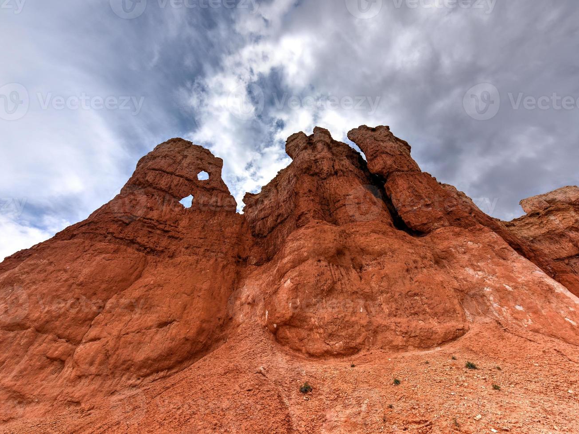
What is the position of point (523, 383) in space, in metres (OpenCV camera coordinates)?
(8.90, 6.37, 9.88)

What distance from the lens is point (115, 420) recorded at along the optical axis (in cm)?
1110

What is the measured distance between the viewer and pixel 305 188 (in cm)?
2548

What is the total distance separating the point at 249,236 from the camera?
27.6 metres

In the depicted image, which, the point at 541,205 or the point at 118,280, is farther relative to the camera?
the point at 541,205

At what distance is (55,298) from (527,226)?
153 feet

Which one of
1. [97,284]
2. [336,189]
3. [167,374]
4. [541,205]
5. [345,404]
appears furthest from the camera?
[541,205]

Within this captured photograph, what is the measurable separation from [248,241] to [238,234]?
1.43 m

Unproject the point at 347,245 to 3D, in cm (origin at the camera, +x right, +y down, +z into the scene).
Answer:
(462, 230, 1995)

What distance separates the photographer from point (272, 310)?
16646mm

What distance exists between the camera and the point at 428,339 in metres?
14.0

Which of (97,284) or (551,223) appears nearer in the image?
(97,284)

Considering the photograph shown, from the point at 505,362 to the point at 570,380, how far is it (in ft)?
6.30

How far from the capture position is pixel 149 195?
83.0 feet

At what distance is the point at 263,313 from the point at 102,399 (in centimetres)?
1008

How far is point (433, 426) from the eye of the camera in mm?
8046

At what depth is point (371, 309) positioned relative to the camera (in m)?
15.9

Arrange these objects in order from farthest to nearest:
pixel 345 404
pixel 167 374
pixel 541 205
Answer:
1. pixel 541 205
2. pixel 167 374
3. pixel 345 404

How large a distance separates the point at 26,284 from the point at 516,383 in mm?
28613

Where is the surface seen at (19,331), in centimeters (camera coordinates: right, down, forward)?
(-1727, 733, 1456)

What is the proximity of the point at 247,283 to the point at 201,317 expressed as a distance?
16.1 ft

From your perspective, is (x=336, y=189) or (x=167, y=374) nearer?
(x=167, y=374)

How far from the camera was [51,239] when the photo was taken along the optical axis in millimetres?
20582
